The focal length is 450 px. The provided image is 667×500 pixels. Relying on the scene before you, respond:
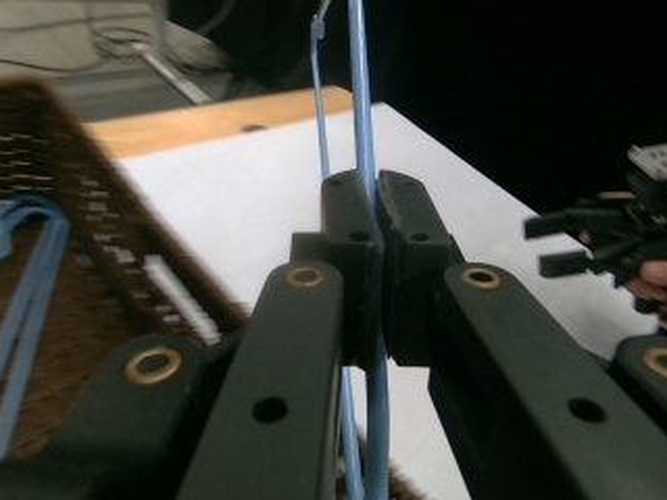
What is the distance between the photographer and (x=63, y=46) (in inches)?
71.14

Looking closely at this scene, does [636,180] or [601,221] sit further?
[601,221]

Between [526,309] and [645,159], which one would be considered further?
[645,159]

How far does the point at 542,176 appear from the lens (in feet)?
3.83

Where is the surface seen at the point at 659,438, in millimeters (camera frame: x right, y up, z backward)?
(35, -21, -48)

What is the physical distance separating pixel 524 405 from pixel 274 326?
35mm

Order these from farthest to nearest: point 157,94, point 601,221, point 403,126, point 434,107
point 157,94 > point 434,107 > point 403,126 > point 601,221

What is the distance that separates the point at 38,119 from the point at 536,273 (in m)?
0.52

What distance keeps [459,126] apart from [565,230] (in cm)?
91.1

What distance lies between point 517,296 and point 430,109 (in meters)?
1.35

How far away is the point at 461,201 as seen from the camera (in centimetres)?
60.4

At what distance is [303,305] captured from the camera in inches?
2.82

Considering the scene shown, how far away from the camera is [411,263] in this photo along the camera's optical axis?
0.283ft

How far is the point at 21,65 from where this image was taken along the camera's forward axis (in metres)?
1.63

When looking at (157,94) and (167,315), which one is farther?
(157,94)

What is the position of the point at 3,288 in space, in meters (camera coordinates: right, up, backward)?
(-0.232, -0.027, -0.316)

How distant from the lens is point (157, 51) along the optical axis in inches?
74.51

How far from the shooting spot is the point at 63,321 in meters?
0.31

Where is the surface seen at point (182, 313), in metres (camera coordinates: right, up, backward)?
(-0.094, -0.040, -0.282)

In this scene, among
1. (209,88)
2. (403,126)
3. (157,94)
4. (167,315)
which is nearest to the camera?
(167,315)

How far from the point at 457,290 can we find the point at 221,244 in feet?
1.19

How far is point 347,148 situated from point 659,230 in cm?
36.9

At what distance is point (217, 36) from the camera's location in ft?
6.24
